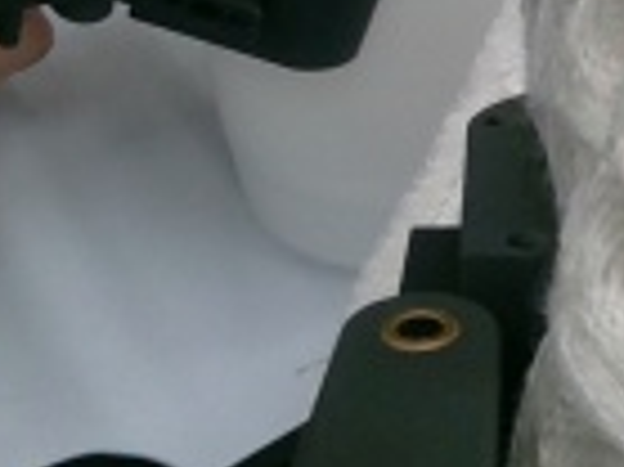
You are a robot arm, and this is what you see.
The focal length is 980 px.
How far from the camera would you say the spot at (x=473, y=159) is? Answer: 96 mm
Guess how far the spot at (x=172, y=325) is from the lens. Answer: 240 mm
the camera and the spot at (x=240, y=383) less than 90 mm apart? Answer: no
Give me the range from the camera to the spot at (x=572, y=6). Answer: 73 mm
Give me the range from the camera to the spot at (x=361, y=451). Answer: 63 mm
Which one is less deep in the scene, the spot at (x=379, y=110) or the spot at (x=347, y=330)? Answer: the spot at (x=347, y=330)
